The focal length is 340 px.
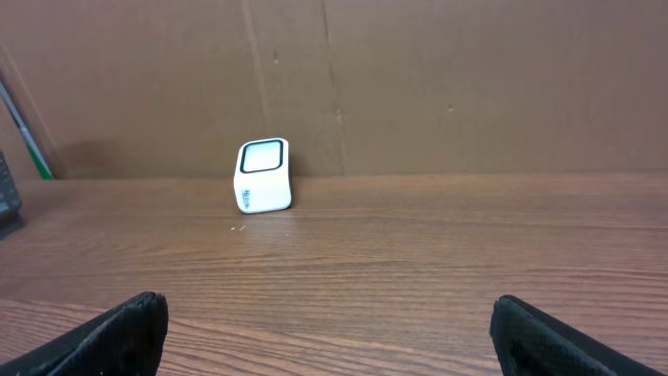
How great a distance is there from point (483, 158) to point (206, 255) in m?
0.468

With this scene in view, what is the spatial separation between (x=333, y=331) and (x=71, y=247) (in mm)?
468

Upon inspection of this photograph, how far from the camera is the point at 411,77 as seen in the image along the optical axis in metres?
0.548

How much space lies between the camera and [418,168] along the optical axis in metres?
0.613

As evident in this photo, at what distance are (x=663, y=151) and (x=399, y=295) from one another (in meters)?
0.479

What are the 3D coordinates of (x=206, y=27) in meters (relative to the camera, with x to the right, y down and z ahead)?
(-0.226, -0.287, 0.607)

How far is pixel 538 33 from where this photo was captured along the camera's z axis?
477mm

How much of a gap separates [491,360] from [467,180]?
348mm

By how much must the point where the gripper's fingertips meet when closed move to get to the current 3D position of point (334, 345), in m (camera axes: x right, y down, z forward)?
(0.003, 0.109, 0.211)

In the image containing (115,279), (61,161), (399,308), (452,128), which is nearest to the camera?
(399,308)

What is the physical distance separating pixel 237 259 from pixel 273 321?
5.11 inches

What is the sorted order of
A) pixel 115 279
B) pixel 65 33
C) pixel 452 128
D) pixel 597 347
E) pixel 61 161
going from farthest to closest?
pixel 61 161 → pixel 65 33 → pixel 452 128 → pixel 115 279 → pixel 597 347

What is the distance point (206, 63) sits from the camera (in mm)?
638

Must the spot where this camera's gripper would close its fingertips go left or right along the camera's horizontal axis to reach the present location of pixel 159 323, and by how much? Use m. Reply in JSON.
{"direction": "left", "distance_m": 0.047}

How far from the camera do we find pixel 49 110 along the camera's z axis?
826 millimetres

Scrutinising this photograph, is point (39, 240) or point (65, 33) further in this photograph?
point (65, 33)

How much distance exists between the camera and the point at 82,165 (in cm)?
87.3

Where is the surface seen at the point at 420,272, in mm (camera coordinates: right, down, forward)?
(100, 96, 380)

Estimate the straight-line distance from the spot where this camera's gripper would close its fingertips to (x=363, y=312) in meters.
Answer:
0.260

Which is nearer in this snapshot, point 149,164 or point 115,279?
point 115,279

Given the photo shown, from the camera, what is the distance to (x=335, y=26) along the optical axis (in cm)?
54.5

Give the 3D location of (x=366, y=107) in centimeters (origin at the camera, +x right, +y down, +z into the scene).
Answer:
(6.2, -13.8, 58.9)

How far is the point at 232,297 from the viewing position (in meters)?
0.381

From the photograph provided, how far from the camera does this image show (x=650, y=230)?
1.285 feet

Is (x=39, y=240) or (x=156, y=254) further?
(x=39, y=240)

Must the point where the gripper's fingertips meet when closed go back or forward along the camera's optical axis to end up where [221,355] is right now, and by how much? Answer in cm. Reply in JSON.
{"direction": "forward", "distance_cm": 21.6}

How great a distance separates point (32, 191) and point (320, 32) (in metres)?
0.788
